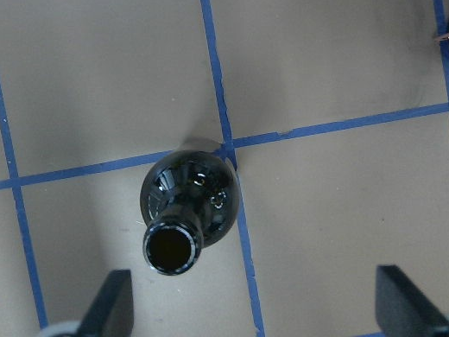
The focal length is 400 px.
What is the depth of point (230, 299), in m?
0.45
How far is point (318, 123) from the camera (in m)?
0.44
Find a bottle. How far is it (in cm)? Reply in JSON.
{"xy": [189, 190], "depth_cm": 26.2}
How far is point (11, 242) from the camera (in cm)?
45.2
